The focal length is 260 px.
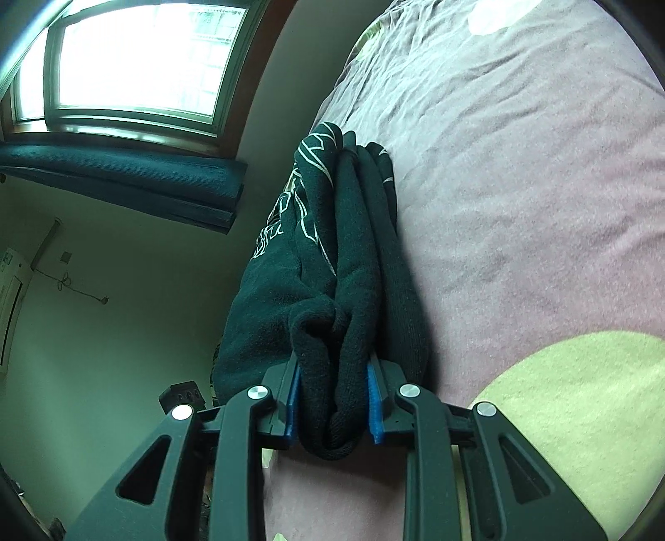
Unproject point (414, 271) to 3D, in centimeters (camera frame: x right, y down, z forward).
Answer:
(4.4, -0.4, 13.9)

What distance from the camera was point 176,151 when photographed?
0.730 m

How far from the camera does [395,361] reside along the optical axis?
4.25 inches

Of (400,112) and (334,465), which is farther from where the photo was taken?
(400,112)

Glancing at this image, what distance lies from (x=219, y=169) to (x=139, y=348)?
41.16 inches

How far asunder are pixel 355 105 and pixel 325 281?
0.341 m

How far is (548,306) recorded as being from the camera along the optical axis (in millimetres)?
64

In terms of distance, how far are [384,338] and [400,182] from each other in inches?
4.74

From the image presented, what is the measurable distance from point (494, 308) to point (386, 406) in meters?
0.055

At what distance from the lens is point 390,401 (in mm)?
77

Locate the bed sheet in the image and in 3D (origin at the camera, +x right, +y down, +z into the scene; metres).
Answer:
[519, 207], at (0.075, -0.029, 0.082)

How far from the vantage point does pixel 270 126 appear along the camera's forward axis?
0.689 meters

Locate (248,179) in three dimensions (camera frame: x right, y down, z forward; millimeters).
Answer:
(-325, -371, 867)

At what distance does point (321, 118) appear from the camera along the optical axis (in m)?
0.501

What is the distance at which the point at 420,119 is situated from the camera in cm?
16.7

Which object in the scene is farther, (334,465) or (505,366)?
(334,465)

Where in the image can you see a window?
(137,62)

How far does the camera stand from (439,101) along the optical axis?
0.146m

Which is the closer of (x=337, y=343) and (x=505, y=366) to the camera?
(x=505, y=366)
